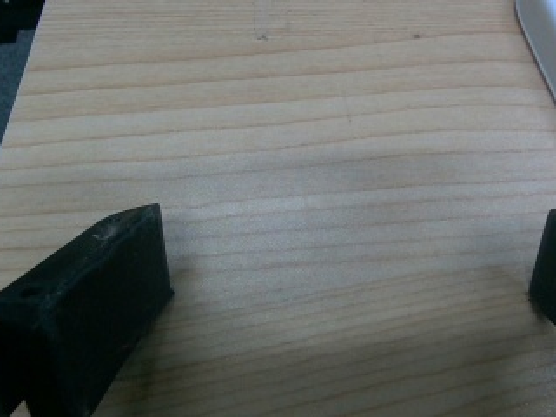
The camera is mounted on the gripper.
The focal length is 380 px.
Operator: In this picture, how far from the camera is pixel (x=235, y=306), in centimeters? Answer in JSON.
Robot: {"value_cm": 9.7}
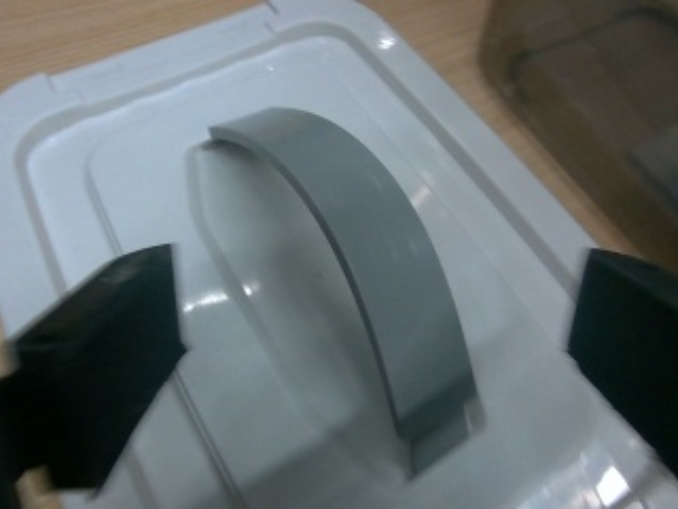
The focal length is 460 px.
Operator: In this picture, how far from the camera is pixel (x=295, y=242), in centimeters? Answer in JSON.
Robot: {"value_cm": 16.0}
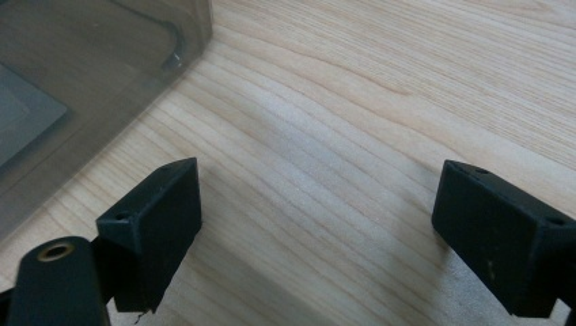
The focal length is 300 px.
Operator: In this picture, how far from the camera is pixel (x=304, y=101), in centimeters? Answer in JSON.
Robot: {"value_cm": 12.5}
